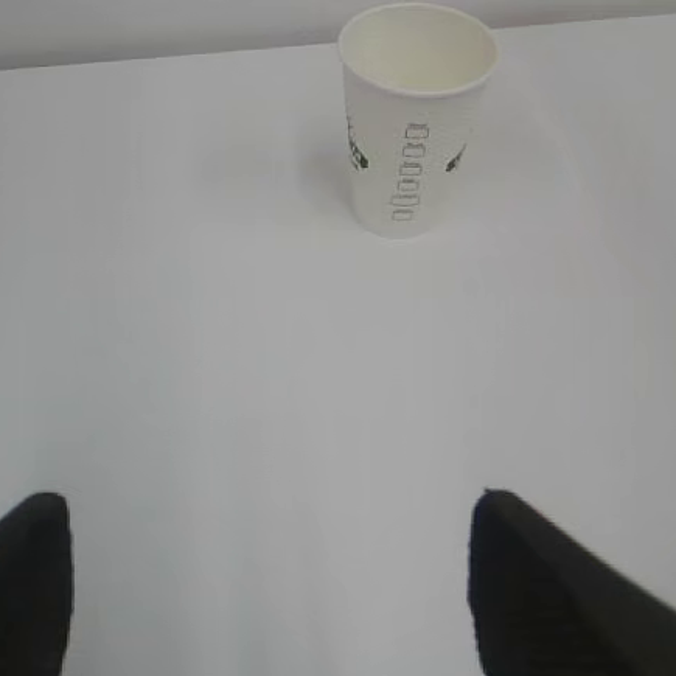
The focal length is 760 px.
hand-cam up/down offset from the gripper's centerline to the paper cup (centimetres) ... up: 7
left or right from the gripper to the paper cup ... right
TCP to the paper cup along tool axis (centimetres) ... 40
